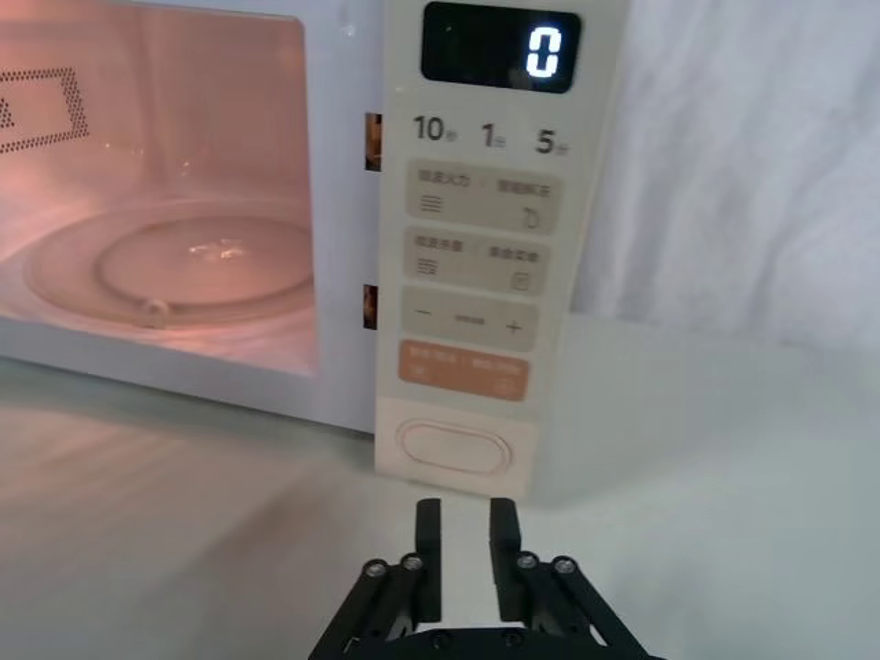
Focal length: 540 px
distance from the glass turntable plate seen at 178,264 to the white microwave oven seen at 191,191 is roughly 167 millimeters
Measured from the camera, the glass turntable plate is 399 millimeters away.
